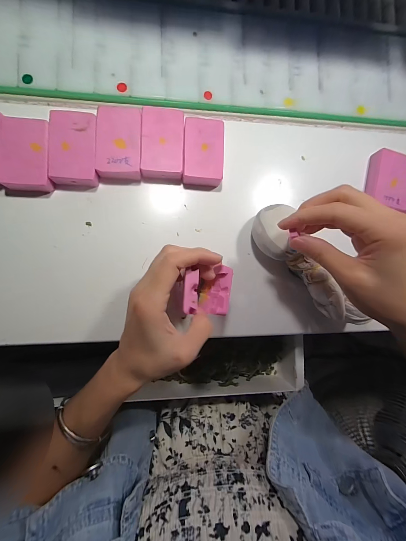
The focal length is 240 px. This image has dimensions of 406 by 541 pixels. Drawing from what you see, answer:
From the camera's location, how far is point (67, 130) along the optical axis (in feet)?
0.795

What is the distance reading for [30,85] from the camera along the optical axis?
0.834 feet

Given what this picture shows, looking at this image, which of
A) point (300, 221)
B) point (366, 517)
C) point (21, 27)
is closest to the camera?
point (300, 221)

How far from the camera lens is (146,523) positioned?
0.587 feet

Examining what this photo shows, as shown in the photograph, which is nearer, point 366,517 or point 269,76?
point 366,517

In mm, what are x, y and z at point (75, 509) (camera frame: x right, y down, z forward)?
(-94, 176, 177)

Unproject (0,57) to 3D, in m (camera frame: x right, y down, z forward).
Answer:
(-0.211, -0.222, 0.250)

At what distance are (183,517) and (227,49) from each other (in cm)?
45.5

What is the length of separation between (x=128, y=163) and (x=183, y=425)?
0.325 m

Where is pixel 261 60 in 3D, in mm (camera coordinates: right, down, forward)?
(69, -250, 287)

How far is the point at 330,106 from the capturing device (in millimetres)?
295

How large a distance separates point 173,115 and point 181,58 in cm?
7.8

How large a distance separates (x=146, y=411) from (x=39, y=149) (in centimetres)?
33.3

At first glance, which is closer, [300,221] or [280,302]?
[300,221]

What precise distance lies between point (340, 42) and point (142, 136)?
28.6 centimetres

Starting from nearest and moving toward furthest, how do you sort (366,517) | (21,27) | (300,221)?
(300,221) < (366,517) < (21,27)

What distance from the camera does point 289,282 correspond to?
285mm

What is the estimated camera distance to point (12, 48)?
252 mm

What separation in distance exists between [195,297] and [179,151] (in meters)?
0.161

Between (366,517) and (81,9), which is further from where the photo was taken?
(81,9)

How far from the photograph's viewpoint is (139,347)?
0.622 feet

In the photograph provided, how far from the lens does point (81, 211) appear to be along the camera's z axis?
0.850 ft

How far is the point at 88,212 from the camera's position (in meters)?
0.260
